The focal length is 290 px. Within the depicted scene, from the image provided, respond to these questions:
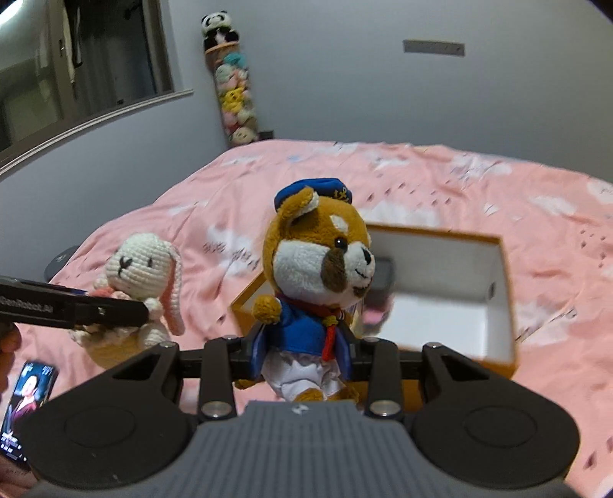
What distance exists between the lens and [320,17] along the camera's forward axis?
1.47 m

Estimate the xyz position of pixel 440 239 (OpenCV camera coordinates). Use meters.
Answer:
(0.187, -0.029, 0.370)

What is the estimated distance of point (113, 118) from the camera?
1140mm

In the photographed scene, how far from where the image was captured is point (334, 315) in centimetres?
12.5

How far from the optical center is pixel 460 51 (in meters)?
1.31

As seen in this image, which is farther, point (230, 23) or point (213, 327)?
point (230, 23)

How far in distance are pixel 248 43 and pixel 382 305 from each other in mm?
2255

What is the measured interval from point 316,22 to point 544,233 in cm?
197.6

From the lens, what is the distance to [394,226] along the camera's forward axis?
0.40 meters

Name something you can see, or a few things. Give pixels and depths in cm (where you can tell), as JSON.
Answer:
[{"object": "lit phone", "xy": [27, 402]}, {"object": "open orange cardboard box", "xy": [506, 303], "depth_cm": 26.2}]

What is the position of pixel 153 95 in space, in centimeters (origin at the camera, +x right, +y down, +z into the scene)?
(-97.4, -104.6, 139.8)

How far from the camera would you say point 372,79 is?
1.66 meters

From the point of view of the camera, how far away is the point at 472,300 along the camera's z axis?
390mm

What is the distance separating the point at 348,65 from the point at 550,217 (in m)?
1.73

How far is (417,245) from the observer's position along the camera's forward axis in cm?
39.2

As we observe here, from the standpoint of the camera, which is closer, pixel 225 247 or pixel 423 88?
pixel 225 247

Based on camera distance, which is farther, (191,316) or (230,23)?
(230,23)

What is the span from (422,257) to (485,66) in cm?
187.7
